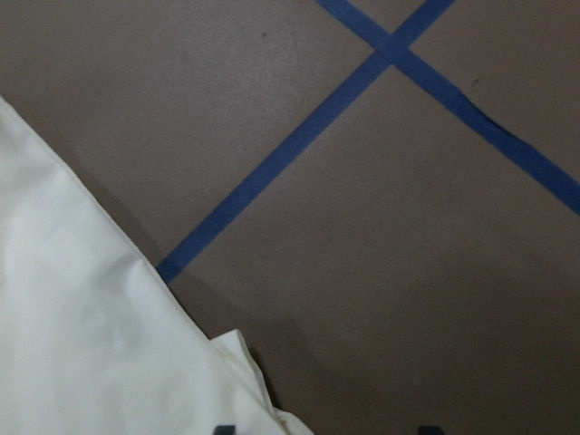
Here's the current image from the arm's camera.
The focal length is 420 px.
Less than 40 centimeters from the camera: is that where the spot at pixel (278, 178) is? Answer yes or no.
yes
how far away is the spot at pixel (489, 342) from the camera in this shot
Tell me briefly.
Roughly 16.1 centimeters from the viewpoint.
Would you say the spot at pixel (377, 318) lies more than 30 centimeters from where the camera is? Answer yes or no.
no
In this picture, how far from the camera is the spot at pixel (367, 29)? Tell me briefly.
Estimated at 19.5 centimeters.
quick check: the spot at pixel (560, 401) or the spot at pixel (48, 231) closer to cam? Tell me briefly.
I'd say the spot at pixel (560, 401).
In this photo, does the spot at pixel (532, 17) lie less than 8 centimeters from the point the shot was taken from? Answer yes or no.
no
